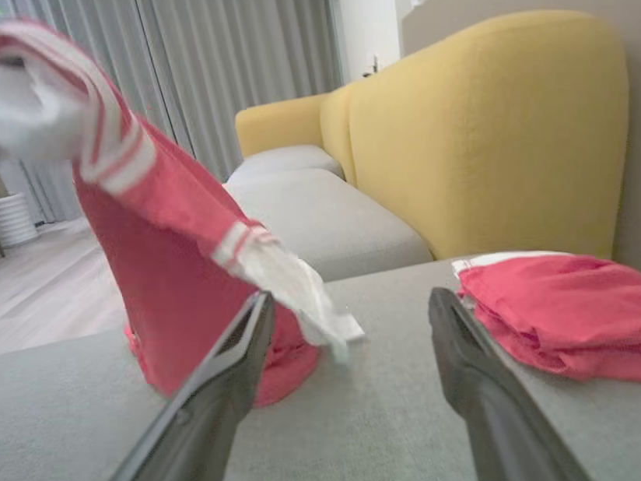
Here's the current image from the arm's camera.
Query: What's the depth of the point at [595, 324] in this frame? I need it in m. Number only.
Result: 0.27
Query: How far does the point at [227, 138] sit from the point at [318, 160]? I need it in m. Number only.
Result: 1.97
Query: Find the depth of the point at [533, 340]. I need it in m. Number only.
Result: 0.27
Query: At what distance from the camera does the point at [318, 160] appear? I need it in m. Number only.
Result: 2.00
